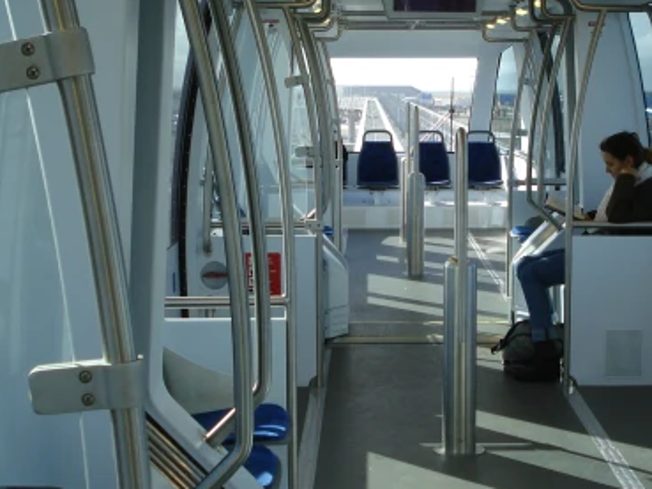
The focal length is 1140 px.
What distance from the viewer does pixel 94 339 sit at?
97.0 inches

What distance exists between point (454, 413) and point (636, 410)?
4.06ft

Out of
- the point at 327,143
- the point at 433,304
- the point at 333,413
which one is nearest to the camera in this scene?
the point at 333,413

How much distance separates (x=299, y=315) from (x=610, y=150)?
2005 millimetres

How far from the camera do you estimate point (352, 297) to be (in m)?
9.26

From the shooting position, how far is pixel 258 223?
9.28 ft

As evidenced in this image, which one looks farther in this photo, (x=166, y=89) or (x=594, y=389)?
(x=594, y=389)

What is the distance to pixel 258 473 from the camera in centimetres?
339

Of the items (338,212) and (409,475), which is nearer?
(409,475)

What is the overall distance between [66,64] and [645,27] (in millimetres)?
7710

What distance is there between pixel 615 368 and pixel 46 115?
4887 mm

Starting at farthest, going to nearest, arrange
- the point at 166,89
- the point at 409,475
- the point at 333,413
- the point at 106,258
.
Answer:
the point at 333,413 > the point at 409,475 > the point at 166,89 > the point at 106,258

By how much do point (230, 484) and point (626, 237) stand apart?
158 inches

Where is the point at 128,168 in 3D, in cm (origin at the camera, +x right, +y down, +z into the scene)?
(-43, -17, 256)

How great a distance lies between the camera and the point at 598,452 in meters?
5.22

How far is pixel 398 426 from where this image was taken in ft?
18.8

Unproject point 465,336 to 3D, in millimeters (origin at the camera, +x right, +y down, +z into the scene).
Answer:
(646, 426, 5255)

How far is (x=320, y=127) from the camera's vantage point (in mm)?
6578

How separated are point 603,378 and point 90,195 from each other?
545 cm

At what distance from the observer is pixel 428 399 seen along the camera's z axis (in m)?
6.20

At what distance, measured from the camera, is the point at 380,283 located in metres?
9.90

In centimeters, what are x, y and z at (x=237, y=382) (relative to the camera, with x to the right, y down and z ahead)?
(-19, 30, 252)
